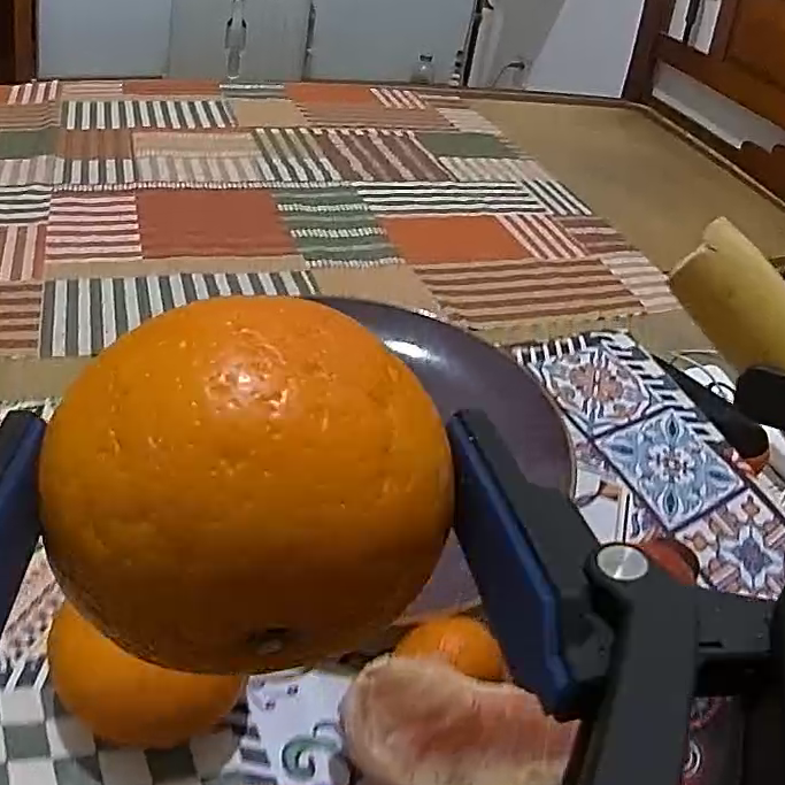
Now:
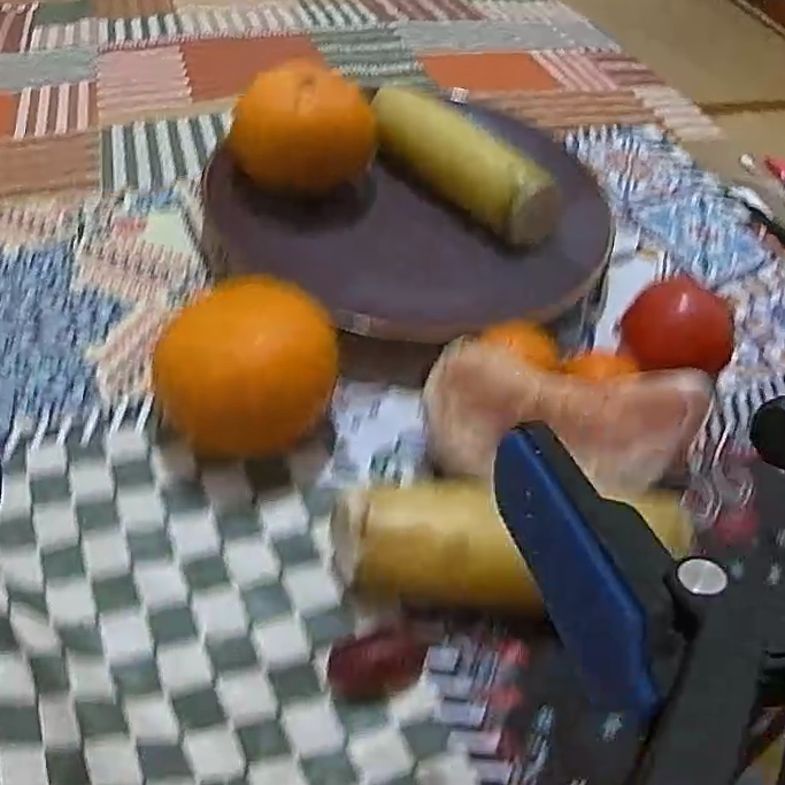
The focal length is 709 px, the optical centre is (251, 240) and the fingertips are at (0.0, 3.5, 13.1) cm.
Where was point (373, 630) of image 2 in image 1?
out of view
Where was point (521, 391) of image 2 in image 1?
[451, 704]
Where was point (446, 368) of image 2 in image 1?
[370, 679]
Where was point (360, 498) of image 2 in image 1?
out of view
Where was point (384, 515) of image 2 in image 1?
out of view
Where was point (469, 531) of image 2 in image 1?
out of view
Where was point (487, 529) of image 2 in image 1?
out of view
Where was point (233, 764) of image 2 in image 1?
out of view
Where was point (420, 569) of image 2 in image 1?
out of view
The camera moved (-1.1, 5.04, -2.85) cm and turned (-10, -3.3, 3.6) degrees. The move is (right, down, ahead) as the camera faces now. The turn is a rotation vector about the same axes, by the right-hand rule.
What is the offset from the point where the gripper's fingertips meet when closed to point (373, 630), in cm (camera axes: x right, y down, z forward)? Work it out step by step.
Match in image 1: out of view, so can't triangulate
Depth by eye ≈ 18.2 cm
Right of the camera ≈ 3.6 cm
Down from the camera ≈ 11.4 cm
From the fingertips = (right, down, depth) − fingertips = (3.6, 11.4, 18.2) − (0.0, 3.5, 13.1) = (3.6, 7.9, 5.1) cm
Between the fingers? no
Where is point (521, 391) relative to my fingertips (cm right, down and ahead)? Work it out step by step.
Match in image 1: (451, 704)
Lens distortion: too large to triangulate
Depth by eye ≈ 21.2 cm
Right of the camera ≈ 8.7 cm
Down from the camera ≈ 4.9 cm
From the fingertips = (right, down, depth) − fingertips = (8.7, 4.9, 21.2) − (0.0, 3.5, 13.1) = (8.7, 1.4, 8.1) cm
Between the fingers? no
